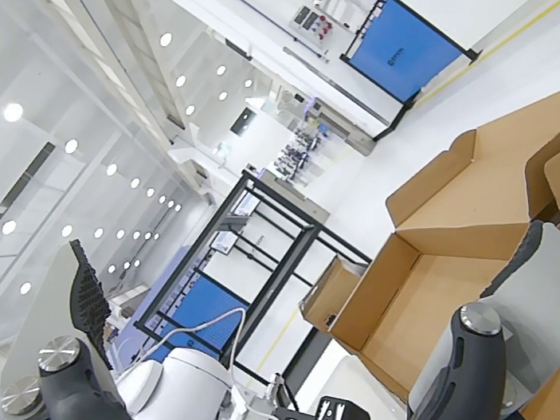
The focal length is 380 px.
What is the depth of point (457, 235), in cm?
52.3
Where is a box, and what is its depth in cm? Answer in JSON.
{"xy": [341, 278], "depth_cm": 161.4}
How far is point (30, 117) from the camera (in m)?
3.664
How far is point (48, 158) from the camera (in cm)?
420.7
